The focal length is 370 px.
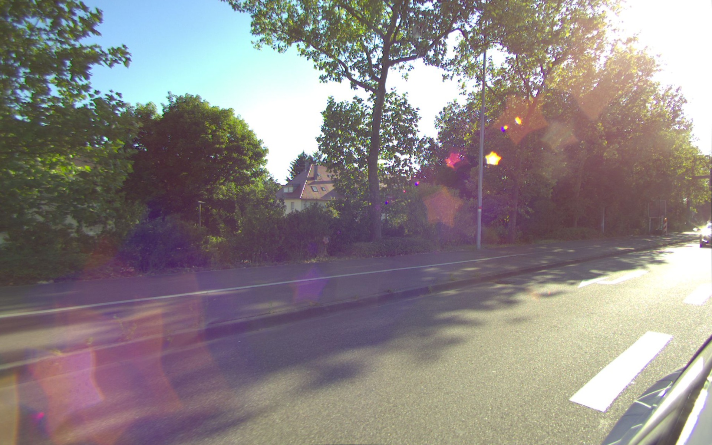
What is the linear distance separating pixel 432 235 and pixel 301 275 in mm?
8739

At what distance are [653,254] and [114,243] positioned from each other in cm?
1955

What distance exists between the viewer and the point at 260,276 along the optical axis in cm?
749

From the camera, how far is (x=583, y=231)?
24.2m

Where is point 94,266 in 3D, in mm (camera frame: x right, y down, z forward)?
(-4952, 891, 7085)

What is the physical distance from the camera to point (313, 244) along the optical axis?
36.7ft

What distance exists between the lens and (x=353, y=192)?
13427 mm

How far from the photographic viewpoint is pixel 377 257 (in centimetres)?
1110

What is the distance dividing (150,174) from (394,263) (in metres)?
24.6

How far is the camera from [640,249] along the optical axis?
1843 centimetres

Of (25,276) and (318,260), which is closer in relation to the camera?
(25,276)

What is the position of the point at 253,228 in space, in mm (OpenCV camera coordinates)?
(-2774, 298, 10502)

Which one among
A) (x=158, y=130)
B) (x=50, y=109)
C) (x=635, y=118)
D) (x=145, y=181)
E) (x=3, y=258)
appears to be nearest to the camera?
(x=3, y=258)

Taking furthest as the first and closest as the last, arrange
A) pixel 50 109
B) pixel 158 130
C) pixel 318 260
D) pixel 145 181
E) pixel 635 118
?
pixel 145 181 > pixel 158 130 > pixel 635 118 > pixel 318 260 > pixel 50 109

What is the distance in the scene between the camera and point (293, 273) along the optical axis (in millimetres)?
7972

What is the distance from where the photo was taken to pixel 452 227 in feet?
56.3

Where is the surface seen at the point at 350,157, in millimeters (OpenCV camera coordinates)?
(-4, -2030, 12718)

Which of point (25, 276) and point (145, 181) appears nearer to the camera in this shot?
point (25, 276)

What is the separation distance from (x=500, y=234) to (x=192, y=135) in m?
23.4

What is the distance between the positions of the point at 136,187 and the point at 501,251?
1101 inches

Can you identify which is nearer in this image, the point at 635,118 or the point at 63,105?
the point at 63,105

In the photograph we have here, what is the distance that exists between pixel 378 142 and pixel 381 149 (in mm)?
425

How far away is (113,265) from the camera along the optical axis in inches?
332
